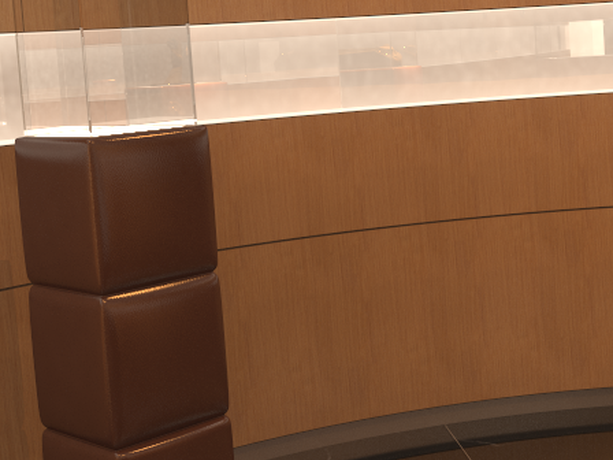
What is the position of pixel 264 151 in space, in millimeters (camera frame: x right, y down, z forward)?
(-171, -328, 5085)

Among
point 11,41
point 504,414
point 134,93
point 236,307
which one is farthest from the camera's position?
point 504,414

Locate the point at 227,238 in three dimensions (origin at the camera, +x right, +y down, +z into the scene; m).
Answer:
(-0.32, 0.03, 5.06)

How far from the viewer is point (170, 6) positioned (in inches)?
155

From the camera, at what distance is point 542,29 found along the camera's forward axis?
17.3ft

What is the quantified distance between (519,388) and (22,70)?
2.68 meters

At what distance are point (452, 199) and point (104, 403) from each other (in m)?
2.03

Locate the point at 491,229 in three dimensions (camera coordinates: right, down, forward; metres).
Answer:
(0.83, 0.00, 5.38)

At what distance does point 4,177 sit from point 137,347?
1.00 meters

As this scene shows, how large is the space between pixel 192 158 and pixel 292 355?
1488 mm

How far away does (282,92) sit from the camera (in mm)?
5088

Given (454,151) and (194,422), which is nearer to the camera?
(194,422)

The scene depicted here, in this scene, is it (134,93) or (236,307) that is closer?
(134,93)

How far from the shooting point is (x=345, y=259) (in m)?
5.27

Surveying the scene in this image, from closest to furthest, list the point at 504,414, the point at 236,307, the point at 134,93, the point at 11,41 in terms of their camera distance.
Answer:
the point at 134,93, the point at 11,41, the point at 236,307, the point at 504,414

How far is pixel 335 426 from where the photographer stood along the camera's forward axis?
540 cm

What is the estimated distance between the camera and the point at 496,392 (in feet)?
18.0

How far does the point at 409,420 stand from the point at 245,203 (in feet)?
4.18

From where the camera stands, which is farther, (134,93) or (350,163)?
(350,163)

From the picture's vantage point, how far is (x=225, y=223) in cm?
504

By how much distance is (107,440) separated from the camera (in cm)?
392

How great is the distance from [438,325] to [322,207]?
2.50 feet

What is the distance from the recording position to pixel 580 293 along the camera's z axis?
5.43 m
